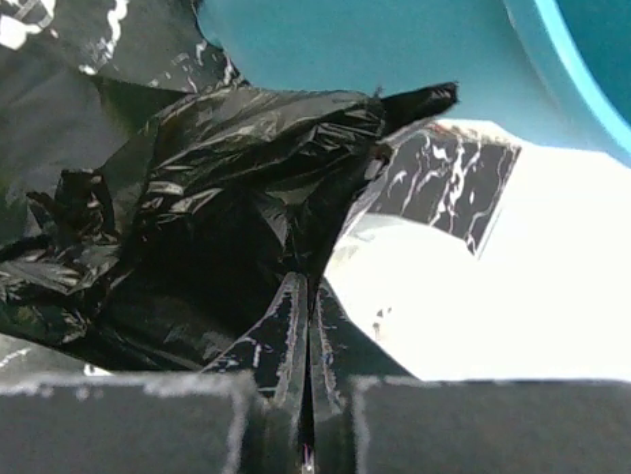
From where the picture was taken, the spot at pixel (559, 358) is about fifty centimetres away.
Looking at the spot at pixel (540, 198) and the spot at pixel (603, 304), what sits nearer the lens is the spot at pixel (603, 304).
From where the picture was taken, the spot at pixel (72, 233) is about fourteen centimetres away.
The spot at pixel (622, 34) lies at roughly twenty-nine centimetres from the camera.
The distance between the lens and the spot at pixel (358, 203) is thirteen centimetres.
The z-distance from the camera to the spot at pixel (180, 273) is fifteen centimetres.
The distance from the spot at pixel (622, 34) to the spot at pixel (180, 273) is twenty-eight centimetres.
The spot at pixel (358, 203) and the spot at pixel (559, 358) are forty-four centimetres apart.
